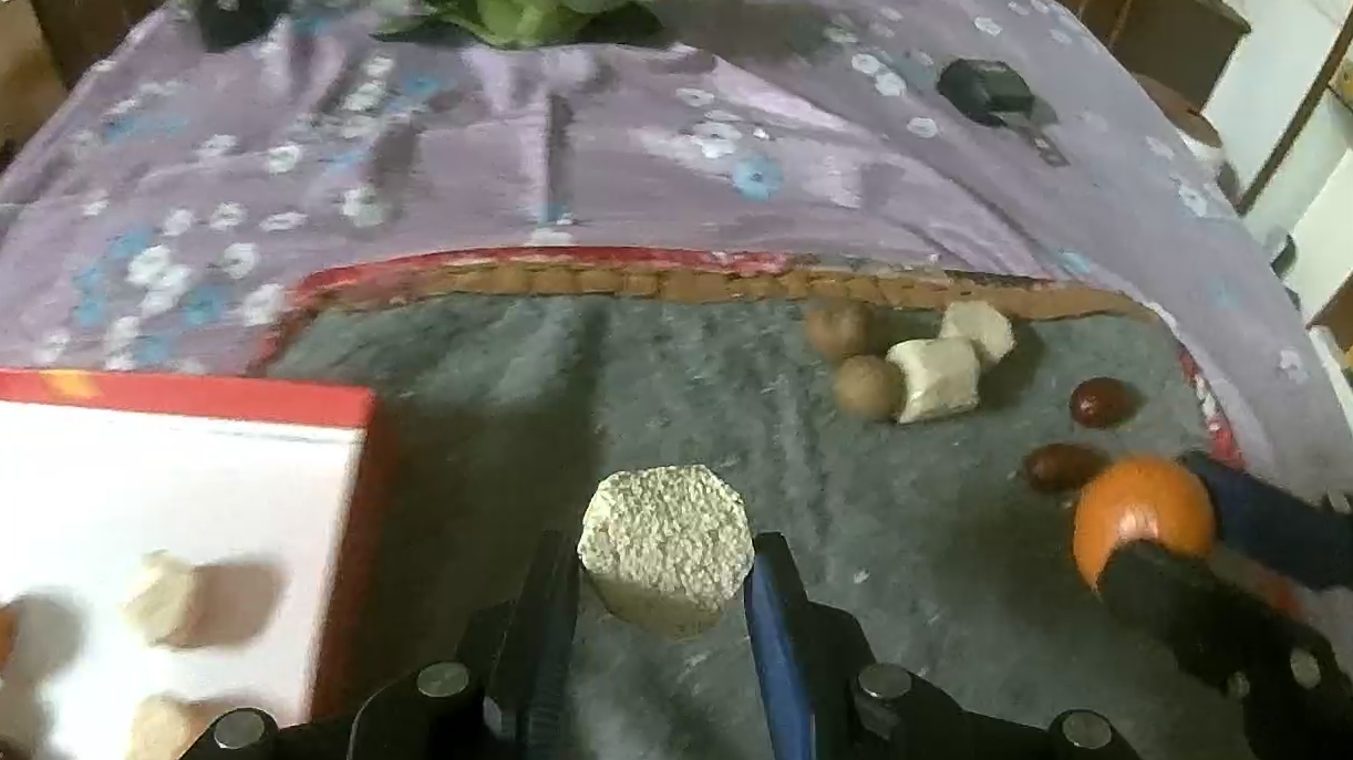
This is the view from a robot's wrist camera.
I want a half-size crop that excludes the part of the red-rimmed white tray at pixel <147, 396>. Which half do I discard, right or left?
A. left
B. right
A
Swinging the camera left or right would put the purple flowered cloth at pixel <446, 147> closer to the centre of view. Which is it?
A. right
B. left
B
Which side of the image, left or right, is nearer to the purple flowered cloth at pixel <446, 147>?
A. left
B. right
A
